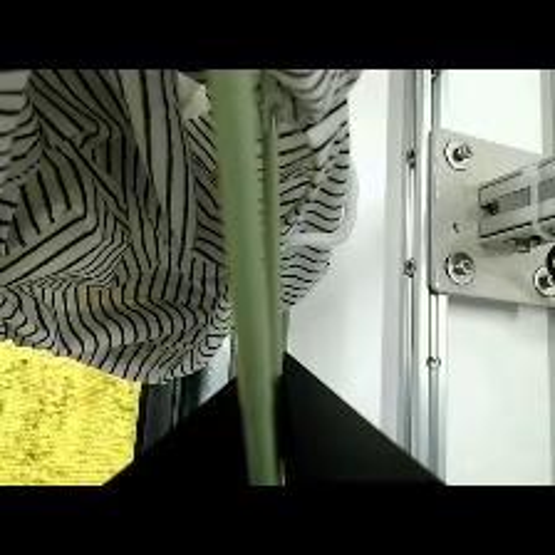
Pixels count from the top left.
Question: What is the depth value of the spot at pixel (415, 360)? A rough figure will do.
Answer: 33 cm

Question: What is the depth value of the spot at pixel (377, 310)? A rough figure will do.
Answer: 34 cm

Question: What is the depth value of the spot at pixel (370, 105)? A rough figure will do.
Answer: 36 cm

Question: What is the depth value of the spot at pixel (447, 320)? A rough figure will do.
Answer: 34 cm

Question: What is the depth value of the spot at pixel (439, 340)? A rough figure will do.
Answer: 34 cm

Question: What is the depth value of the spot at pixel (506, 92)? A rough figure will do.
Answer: 40 cm

